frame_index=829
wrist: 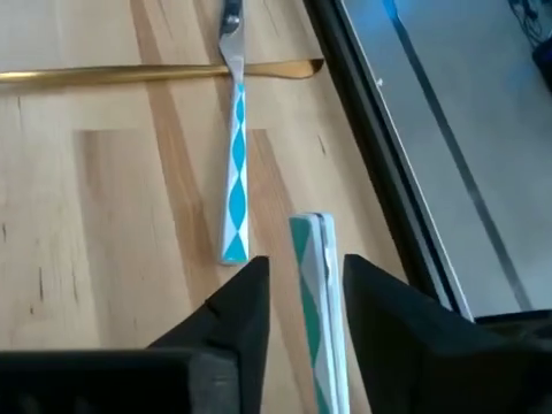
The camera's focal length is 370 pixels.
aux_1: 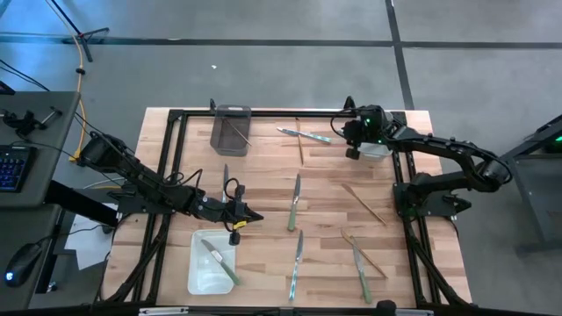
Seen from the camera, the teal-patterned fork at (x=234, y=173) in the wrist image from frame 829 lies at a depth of twenty-two centimetres.
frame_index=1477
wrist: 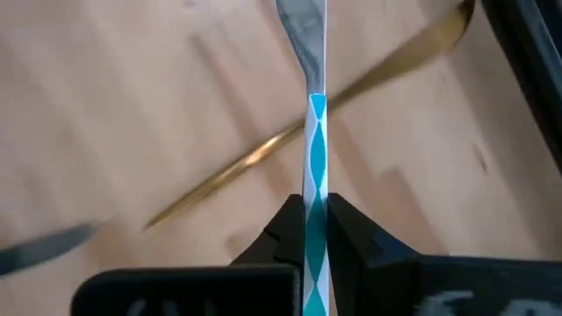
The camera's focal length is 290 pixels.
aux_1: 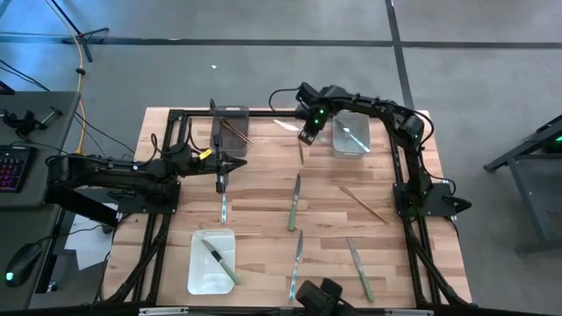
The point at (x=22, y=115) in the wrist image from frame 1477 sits eighteen centimetres from the camera.
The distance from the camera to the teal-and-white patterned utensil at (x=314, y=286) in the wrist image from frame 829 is eleven centimetres.
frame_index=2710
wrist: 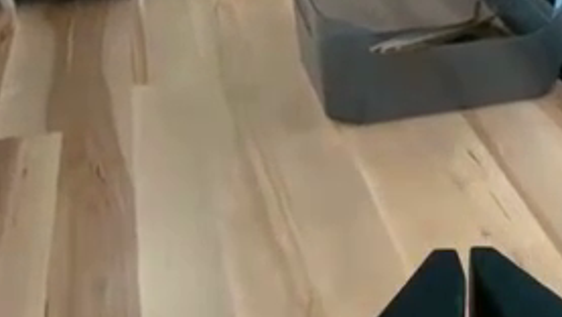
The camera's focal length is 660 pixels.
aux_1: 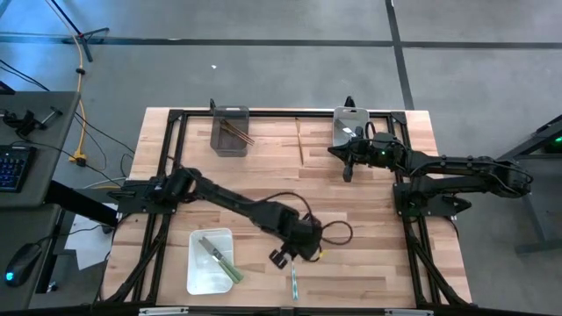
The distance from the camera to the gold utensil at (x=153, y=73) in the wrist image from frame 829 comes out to twenty-three centimetres.
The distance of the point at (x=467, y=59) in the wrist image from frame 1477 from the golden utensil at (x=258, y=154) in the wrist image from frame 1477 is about twelve centimetres.
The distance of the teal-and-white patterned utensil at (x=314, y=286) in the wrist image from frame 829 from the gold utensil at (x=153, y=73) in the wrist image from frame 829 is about eighteen centimetres.
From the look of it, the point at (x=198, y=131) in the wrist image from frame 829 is twenty-three centimetres from the camera.
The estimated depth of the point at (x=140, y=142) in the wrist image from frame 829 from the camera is twenty-one centimetres.
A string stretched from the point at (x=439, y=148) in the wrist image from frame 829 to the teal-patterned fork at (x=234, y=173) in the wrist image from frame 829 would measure one hundred sixty-nine centimetres.
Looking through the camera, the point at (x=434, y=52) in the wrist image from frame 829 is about one hundred ninety-six centimetres away.
